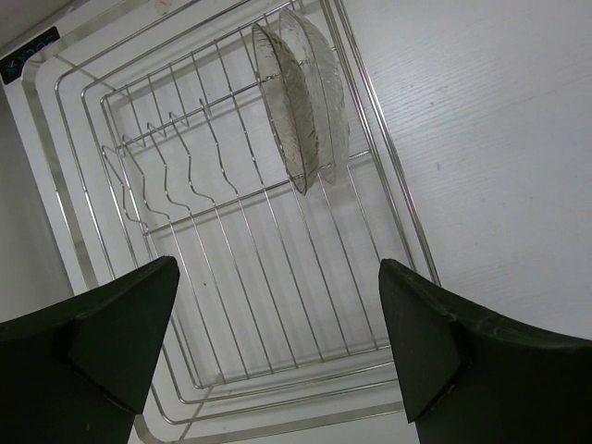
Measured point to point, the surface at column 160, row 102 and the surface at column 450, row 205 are 14 in apart.
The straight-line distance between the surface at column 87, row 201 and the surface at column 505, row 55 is 20 in.
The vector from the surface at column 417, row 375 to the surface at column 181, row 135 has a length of 15 in.
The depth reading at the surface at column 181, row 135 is 17 in.
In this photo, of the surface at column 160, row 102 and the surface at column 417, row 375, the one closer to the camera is the surface at column 417, row 375.
